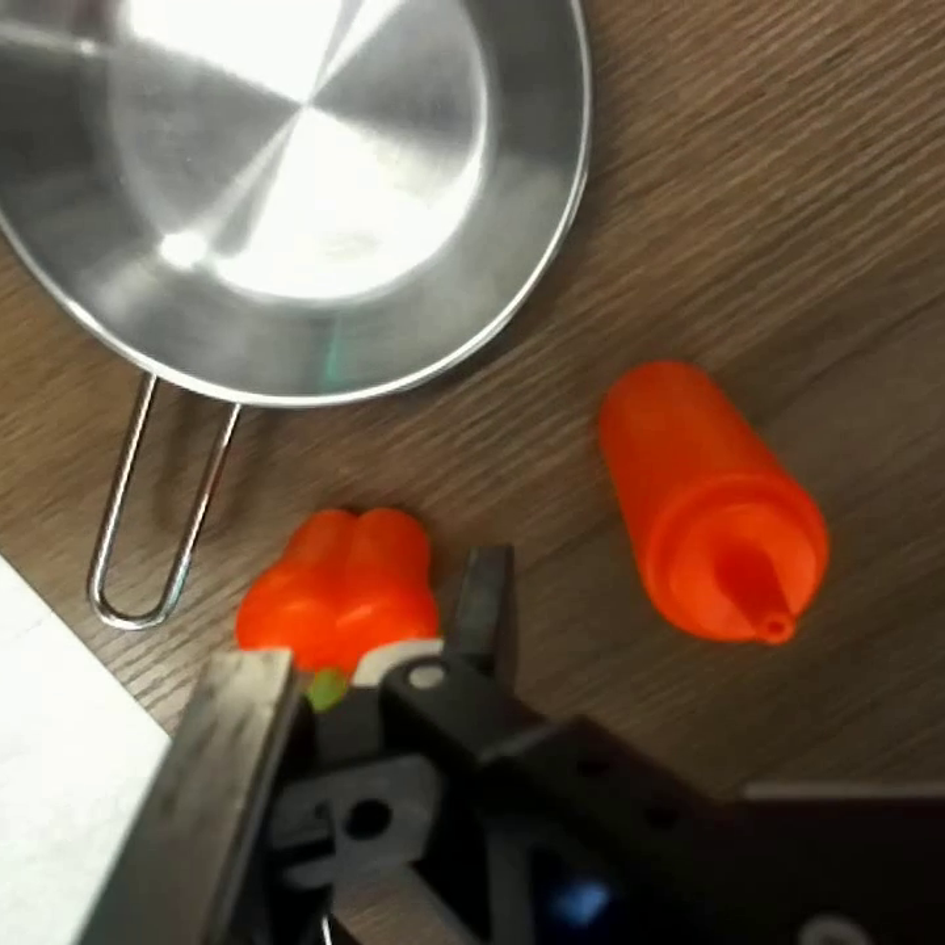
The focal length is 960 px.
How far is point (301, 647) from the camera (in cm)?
21.7
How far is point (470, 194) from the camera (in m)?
0.241
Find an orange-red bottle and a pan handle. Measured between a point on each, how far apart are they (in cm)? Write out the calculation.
Orange-red bottle: pixel (722, 516), depth ≈ 18.6 cm
Pan handle: pixel (127, 621), depth ≈ 25.0 cm
Gap in the image plane ≈ 15.0 cm
Depth gap = 25.0 − 18.6 = 6.4 cm
Total distance = √(gap in the image plane² + depth gap²) = √(15.0² + 6.4²) = 16.3 cm
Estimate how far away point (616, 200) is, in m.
0.247
